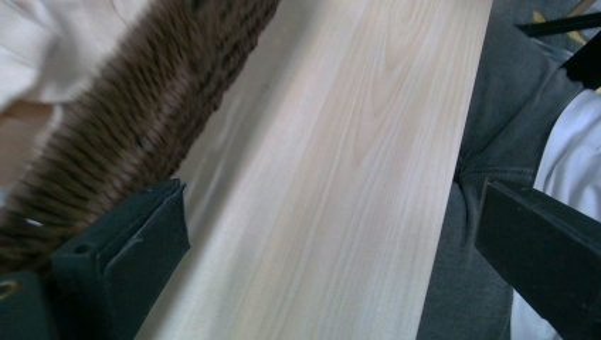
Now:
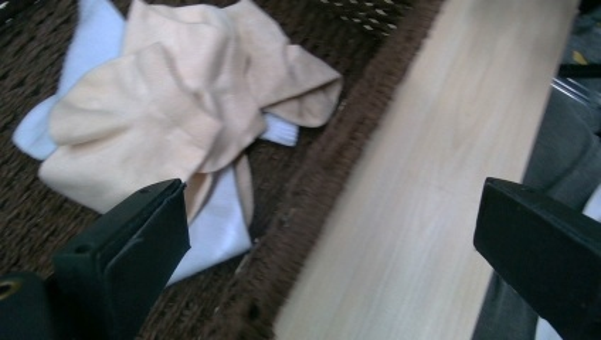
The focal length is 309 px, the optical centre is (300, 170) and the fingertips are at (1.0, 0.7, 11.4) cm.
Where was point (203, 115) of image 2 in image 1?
[25, 22]
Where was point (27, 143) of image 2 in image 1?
out of view
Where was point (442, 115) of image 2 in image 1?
[372, 33]
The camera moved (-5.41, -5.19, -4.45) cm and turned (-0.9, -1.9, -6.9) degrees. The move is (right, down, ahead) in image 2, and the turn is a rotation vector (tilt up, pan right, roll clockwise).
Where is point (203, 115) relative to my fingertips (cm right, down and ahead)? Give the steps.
Match in image 1: (25, 22)
Lens distortion: small
With the camera's turn undone = (25, 22) rotated by (0.9, 1.9, 6.9) degrees = (60, -11)
Disparity in x = 60 − 203 = -143 px
Pixels from centre = 60 − 300 = -240 px
Depth = (focal length × move right − pixels from centre × move ahead) / disparity = (309 × (-5.41) − (-240) × (-4.45)) / (-143) = (-1671.69 − 1068) / (-143) = -2739.69 / (-143) = 19.2 cm
Right of the camera = (x − centre x) × depth / focal length = (203 − 300) × 19.2 / 309 = -6.0 cm
Down from the camera = (y − centre y) × depth / focal length = (115 − 170) × 19.2 / 309 = -3.4 cm
From the fingertips = (right, down, depth) − fingertips = (-6.0, -3.4, 19.2) − (1.0, 0.7, 11.4) = (-7.0, -4.1, 7.8) cm
If I closed now, would that point be between the fingertips? no
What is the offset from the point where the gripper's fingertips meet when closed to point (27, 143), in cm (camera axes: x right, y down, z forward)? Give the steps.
Match in image 1: out of view, so can't triangulate
Estimated depth ≈ 19.7 cm
Right of the camera ≈ -17.6 cm
Down from the camera ≈ -1.7 cm
From the fingertips = (right, down, depth) − fingertips = (-17.6, -1.7, 19.7) − (1.0, 0.7, 11.4) = (-18.6, -2.4, 8.3) cm
If I closed now, would that point be between the fingertips? no
